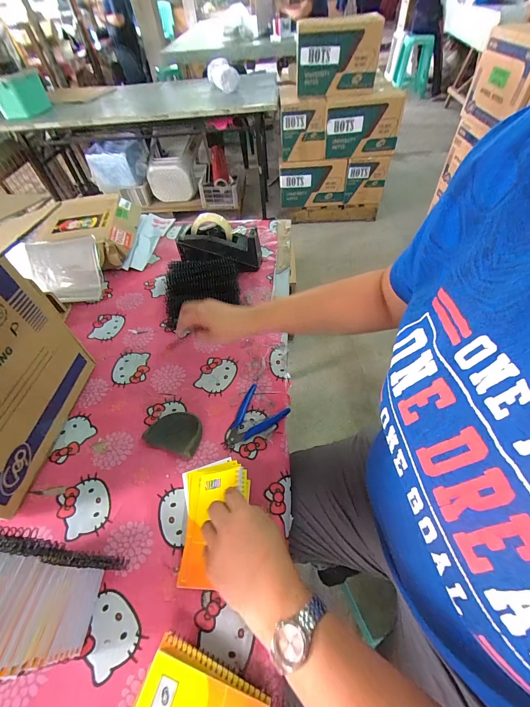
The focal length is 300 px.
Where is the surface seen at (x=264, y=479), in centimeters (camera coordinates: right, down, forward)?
(0.0, 19.4, 46.4)

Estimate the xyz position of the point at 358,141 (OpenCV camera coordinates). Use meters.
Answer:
(0.563, -1.270, 1.805)

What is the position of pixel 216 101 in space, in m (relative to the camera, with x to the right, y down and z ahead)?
(-0.297, -1.531, 1.827)

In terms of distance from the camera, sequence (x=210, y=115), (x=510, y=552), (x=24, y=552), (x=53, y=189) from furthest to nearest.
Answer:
(x=53, y=189) > (x=210, y=115) > (x=24, y=552) > (x=510, y=552)

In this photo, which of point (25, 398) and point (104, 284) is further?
point (104, 284)

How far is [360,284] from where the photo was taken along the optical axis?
0.45 metres

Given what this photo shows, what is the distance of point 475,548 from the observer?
194mm

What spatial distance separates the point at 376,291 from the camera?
0.45 meters

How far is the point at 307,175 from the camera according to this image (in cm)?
192.0

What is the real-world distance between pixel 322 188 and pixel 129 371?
1.91 metres

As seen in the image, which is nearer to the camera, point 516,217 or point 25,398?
point 516,217

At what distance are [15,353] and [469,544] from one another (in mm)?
555

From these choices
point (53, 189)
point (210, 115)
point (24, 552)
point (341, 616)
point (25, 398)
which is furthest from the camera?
point (53, 189)

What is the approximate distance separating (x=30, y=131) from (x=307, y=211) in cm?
170.9

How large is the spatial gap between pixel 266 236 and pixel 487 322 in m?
0.75

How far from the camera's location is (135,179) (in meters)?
1.98

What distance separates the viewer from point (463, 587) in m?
0.20

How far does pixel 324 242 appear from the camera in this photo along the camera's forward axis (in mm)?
2010

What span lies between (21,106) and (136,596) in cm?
248.9

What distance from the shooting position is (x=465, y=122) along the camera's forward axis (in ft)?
4.52

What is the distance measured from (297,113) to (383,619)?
7.366 ft

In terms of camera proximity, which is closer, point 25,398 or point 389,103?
point 25,398

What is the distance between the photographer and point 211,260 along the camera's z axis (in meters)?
0.73
